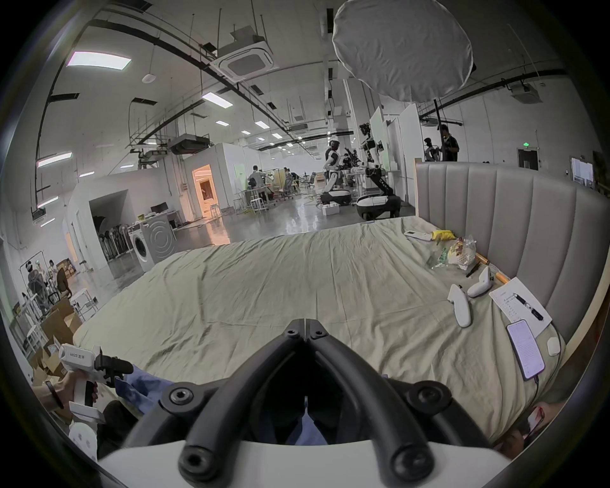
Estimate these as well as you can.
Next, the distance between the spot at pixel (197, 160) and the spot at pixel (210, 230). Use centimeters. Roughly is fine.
Straight line: 420 cm.
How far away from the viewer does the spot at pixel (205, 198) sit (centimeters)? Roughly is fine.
Looks like 705 cm.
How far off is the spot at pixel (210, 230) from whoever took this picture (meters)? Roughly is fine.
Its depth is about 4.61 m.
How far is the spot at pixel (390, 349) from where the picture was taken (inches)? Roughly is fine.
I'd say 12 in.
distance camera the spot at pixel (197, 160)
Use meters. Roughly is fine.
6.36 m from the camera.
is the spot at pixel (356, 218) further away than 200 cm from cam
yep
